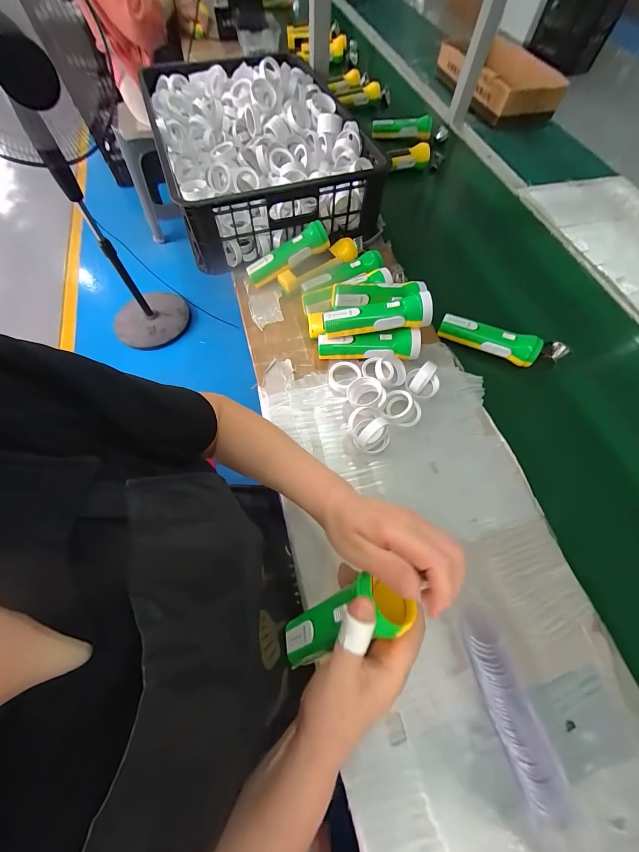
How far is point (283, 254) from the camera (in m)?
0.545
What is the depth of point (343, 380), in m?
0.485
